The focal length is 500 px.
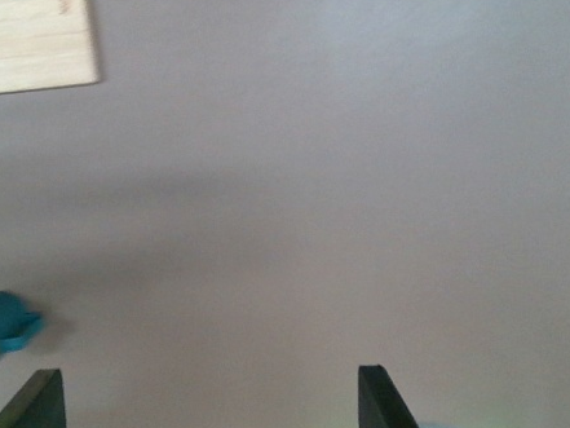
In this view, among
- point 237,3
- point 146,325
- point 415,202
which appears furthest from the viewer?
point 146,325

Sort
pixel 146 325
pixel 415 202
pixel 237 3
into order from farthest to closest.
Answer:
pixel 146 325
pixel 415 202
pixel 237 3

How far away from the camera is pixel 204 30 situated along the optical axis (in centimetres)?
60.6

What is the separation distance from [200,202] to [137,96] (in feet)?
0.53

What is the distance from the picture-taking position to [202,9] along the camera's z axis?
600mm

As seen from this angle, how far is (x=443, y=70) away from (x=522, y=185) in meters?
0.18

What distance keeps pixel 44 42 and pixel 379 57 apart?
41.9 centimetres

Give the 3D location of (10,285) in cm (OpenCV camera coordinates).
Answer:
(-39.3, 10.2, 69.2)

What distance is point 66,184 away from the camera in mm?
655

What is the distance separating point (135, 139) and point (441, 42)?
40.3 centimetres

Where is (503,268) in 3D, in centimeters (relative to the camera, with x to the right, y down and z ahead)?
(28.6, 7.1, 68.5)

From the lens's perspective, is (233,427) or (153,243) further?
(233,427)

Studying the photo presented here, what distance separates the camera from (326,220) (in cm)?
66.8

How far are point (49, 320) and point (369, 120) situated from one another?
526mm

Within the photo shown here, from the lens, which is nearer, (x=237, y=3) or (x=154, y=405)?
(x=237, y=3)

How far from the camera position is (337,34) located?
608 mm

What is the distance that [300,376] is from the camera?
0.73 metres

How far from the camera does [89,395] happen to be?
735 mm

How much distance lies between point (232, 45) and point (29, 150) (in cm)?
30.6

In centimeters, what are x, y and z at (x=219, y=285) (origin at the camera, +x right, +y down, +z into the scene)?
(-9.2, 9.8, 69.1)

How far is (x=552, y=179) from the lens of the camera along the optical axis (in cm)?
65.5

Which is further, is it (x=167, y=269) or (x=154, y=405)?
(x=154, y=405)

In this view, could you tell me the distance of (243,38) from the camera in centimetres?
60.9
